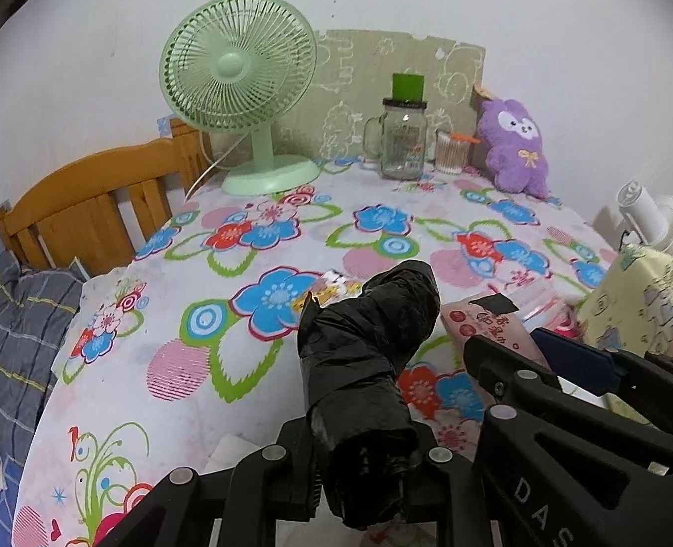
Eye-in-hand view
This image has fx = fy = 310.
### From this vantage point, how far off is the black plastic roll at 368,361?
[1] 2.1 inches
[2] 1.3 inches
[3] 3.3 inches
3

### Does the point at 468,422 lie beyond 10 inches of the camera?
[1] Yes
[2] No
2

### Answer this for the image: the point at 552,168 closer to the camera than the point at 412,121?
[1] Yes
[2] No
2

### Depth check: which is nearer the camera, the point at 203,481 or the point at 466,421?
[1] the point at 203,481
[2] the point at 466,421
1

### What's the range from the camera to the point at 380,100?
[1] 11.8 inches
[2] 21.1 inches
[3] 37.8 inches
2

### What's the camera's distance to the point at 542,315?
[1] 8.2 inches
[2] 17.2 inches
1

